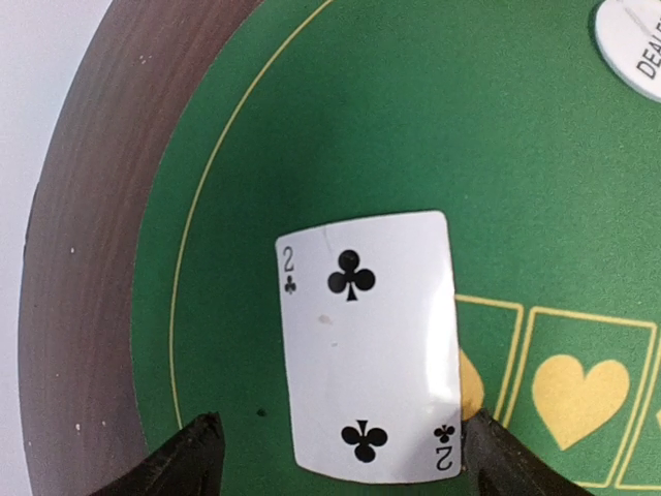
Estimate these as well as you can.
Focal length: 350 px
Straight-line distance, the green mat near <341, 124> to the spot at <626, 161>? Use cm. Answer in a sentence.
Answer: Measured in 3D, the distance from the green mat near <341, 124> to the spot at <626, 161> is 9.6 centimeters.
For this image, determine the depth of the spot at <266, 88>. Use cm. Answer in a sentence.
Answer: The z-distance from the camera to the spot at <266, 88> is 13.1 centimeters.
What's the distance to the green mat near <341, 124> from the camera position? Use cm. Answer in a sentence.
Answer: From the viewpoint of this photo, the green mat near <341, 124> is 11.6 centimeters away.
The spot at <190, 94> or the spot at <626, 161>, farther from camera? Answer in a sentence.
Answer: When the spot at <190, 94> and the spot at <626, 161> are compared by camera distance, the farther is the spot at <190, 94>.
